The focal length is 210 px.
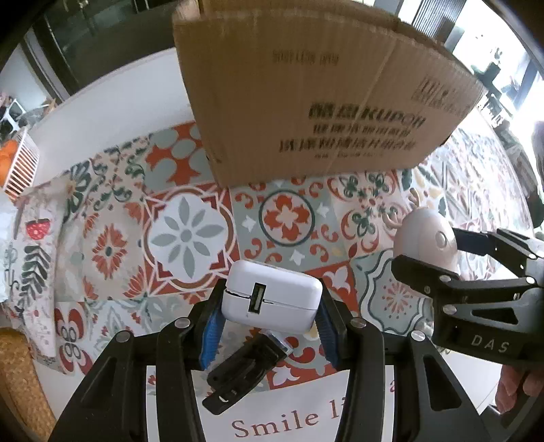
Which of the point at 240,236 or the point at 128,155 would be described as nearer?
the point at 240,236

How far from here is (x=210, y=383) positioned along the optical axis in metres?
0.125

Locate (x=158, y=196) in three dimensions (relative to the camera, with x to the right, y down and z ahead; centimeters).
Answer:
(-11.1, -3.5, 18.6)

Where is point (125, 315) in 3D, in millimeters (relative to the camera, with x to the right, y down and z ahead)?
(-137, 80, 152)

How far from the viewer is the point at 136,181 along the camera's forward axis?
0.625 feet

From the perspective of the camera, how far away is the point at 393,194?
201 millimetres

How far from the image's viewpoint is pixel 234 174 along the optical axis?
0.540 ft

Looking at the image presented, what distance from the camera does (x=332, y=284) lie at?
172 millimetres

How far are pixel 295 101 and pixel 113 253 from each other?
208 millimetres

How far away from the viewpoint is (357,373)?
51 mm

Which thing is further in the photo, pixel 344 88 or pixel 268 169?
pixel 268 169

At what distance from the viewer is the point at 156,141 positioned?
20.6cm

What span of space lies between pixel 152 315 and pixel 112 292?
0.052m

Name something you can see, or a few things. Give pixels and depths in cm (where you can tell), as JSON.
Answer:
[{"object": "folded patterned cloth", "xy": [34, 245]}, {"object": "brown cardboard box", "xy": [323, 95], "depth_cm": 9.6}, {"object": "black clip", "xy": [245, 371], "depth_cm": 11.4}, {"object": "white USB charger block", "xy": [272, 301], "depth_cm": 8.8}]

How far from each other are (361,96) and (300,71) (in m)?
0.044

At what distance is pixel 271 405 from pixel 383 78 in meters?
0.255

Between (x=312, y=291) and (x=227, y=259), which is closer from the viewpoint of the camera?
(x=312, y=291)

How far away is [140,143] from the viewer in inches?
8.06
